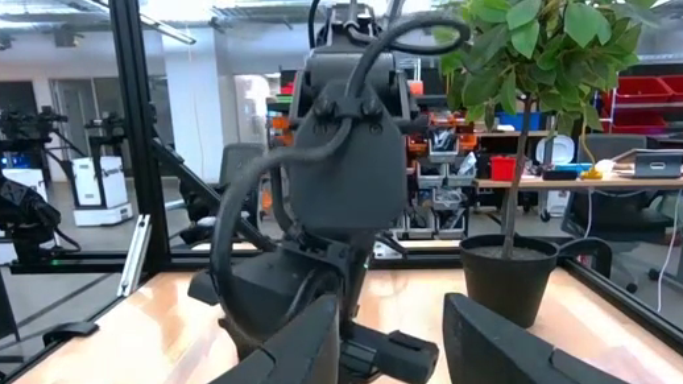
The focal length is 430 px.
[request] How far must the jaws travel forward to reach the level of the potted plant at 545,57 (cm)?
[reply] 31.7
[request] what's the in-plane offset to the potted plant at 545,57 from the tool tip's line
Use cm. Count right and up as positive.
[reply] [16.5, 7.4]
